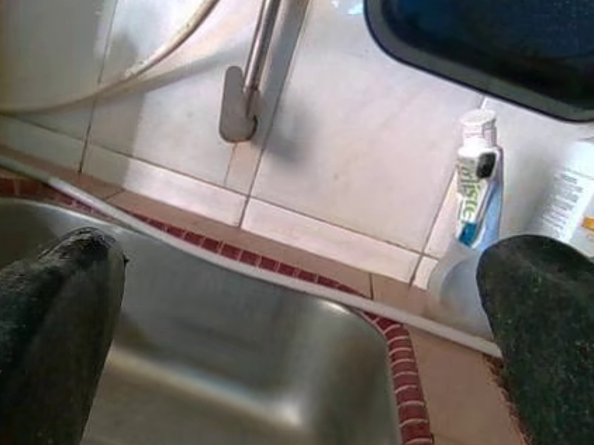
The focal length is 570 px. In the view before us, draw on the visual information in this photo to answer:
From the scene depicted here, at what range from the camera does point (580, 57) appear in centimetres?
49.5

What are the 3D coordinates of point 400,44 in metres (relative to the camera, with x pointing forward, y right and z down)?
(0.530, 0.094, -0.163)

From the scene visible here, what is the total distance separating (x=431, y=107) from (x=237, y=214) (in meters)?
0.219

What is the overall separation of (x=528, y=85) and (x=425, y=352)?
0.254m

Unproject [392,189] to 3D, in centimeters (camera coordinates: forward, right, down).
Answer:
(57.5, 9.3, -3.3)

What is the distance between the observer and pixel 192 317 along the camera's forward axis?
533 mm

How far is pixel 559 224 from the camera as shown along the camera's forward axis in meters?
0.505

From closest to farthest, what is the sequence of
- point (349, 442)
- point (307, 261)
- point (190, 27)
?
1. point (349, 442)
2. point (190, 27)
3. point (307, 261)

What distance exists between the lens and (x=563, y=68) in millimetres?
502

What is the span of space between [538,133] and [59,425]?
0.554 meters

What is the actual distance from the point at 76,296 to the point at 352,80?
50.9 centimetres

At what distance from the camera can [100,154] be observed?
0.593 meters

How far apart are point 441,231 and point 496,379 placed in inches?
6.96

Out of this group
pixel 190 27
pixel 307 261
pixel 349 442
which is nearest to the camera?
pixel 349 442

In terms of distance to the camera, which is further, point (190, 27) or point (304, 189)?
point (304, 189)

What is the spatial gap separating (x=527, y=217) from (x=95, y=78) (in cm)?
45.2

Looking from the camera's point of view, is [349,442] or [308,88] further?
[308,88]

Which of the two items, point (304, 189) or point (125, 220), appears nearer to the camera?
point (125, 220)

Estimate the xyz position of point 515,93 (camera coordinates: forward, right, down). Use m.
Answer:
(0.531, 0.196, -0.116)

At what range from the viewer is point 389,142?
0.565 metres

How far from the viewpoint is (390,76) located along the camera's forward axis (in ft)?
1.806

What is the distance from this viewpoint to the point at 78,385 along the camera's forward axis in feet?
0.247

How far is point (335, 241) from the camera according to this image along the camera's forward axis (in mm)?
592
